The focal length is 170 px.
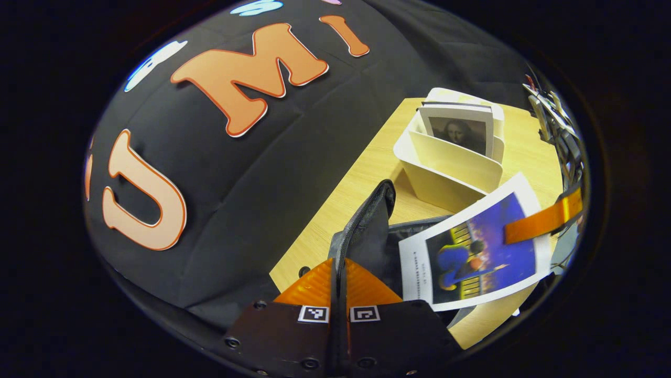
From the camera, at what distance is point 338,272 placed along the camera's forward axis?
0.110 meters

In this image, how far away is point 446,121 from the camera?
259 mm

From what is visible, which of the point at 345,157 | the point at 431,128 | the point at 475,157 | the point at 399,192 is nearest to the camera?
the point at 475,157

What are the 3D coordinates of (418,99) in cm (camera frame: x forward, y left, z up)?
(67.9, -44.7, 56.3)

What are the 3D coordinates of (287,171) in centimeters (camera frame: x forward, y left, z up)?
(46.3, 13.5, 6.8)

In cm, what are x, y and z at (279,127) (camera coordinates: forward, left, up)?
(38.2, 14.0, 18.8)

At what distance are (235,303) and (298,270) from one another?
0.389 meters

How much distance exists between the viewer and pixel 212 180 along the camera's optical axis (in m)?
0.315

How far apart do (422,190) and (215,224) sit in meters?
0.544

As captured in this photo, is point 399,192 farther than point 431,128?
Yes

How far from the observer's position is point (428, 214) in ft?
1.287

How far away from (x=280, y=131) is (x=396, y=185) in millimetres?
386

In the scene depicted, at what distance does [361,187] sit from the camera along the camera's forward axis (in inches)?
22.74

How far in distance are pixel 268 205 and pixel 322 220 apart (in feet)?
0.689

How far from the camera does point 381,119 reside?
2.167ft

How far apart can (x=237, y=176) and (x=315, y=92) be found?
0.338 meters

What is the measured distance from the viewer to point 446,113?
242mm

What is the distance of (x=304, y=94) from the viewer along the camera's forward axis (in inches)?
14.90

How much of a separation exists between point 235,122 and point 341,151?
14.93 inches

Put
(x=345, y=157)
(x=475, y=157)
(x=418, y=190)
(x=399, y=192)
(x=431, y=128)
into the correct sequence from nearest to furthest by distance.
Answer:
(x=475, y=157) → (x=431, y=128) → (x=418, y=190) → (x=399, y=192) → (x=345, y=157)

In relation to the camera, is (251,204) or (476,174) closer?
(476,174)

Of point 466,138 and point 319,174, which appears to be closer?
point 466,138

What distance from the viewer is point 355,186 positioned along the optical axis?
59.6cm
